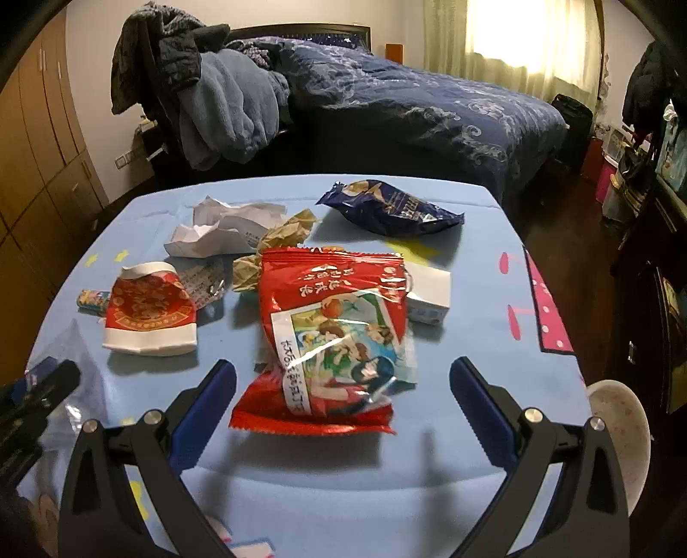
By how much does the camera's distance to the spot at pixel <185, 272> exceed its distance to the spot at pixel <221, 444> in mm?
That's about 82 mm.
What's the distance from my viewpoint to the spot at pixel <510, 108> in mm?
It's about 454 mm away.
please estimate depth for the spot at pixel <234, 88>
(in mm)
Approximately 489 mm.
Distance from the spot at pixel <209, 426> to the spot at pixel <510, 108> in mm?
About 779 mm apart.
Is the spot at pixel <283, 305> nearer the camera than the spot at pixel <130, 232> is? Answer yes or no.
yes
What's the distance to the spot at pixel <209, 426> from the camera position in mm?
79 mm.
